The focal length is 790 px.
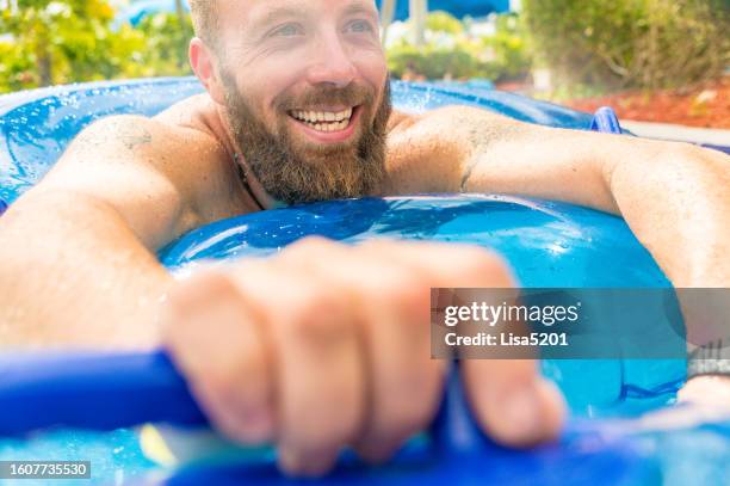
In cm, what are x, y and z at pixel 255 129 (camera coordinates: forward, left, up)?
(207, 29, 30)

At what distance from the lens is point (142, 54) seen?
10.2 m

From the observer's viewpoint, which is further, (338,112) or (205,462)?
(338,112)

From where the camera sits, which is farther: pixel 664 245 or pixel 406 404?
pixel 664 245

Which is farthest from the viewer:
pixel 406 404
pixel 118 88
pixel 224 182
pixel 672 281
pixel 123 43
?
pixel 123 43

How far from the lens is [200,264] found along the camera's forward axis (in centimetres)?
149

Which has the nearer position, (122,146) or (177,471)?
(177,471)

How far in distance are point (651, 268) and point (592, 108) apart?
22.1ft

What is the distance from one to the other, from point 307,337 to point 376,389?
6 cm

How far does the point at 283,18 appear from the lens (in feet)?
6.52

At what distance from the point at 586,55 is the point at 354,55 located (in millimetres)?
7266

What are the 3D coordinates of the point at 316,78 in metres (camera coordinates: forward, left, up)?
(1.97, 0.12, 0.41)

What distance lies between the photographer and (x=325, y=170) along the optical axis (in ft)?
6.62

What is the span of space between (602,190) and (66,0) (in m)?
6.82

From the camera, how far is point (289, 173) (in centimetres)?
202

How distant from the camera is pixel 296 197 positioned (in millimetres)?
2035

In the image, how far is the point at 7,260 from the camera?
1.04 metres

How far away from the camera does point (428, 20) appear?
18312 mm

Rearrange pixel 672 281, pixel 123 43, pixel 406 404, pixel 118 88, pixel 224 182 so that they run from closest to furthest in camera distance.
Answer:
pixel 406 404, pixel 672 281, pixel 224 182, pixel 118 88, pixel 123 43

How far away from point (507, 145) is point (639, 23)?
6626 millimetres

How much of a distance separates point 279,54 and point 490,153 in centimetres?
62

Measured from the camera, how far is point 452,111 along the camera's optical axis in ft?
7.80

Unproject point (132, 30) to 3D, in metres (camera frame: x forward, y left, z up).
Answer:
(10.45, 3.06, 2.80)
